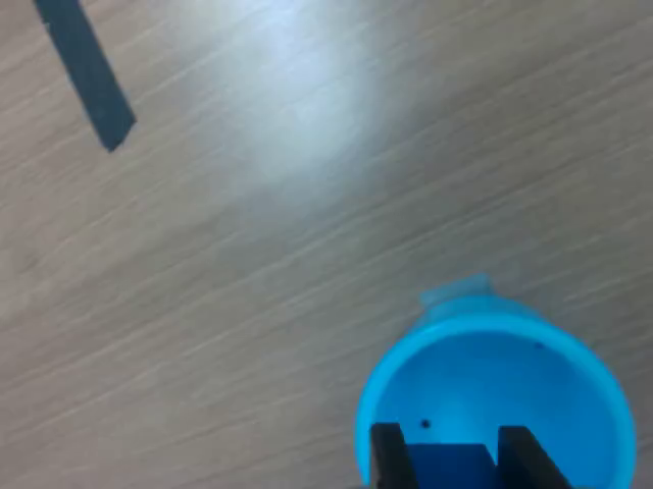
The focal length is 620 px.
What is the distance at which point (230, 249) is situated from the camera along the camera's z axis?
32.1cm

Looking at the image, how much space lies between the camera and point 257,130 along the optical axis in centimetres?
31.0

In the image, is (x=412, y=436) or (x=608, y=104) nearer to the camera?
(x=608, y=104)

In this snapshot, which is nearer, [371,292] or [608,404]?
[608,404]

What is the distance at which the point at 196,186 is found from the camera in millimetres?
321

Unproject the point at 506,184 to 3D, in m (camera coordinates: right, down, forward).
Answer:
(0.084, -0.029, 0.290)

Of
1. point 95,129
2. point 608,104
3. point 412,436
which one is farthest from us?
point 95,129

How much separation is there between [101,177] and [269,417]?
0.154 metres

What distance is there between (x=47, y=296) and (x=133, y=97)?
0.121m

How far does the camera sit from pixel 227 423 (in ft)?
1.096

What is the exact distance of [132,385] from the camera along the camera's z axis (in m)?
0.343

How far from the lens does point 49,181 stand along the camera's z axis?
0.337 meters

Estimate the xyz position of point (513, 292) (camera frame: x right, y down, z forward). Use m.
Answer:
(0.089, 0.022, 0.295)

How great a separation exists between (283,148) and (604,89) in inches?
5.84

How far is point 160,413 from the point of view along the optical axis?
0.341m

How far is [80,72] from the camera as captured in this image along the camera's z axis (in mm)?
326

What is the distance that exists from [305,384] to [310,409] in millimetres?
13
